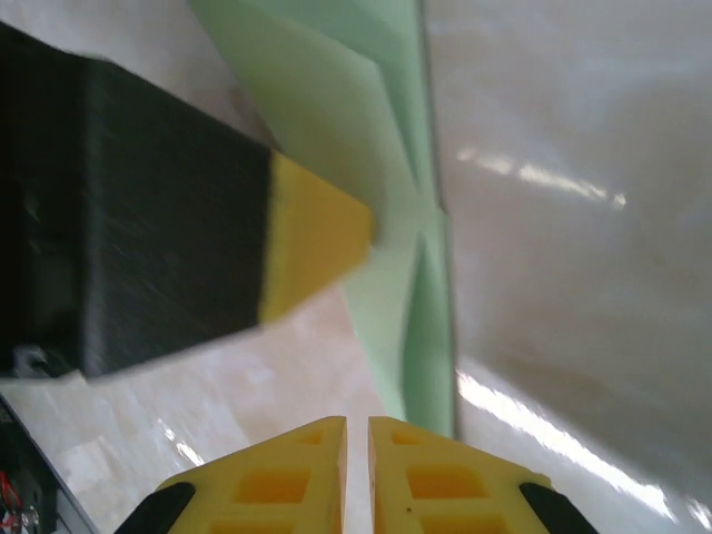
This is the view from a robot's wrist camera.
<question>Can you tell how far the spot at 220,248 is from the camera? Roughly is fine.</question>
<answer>Approx. 0.07m.</answer>
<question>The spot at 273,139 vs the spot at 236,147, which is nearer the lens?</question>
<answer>The spot at 236,147.</answer>
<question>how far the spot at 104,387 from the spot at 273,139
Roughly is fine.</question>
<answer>Approx. 0.18m.</answer>
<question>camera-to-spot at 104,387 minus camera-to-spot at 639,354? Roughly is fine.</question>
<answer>Approx. 0.15m.</answer>
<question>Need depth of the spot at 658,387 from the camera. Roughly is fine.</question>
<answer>Approx. 0.09m.</answer>
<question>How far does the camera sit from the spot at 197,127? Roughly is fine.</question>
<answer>Approx. 0.07m.</answer>
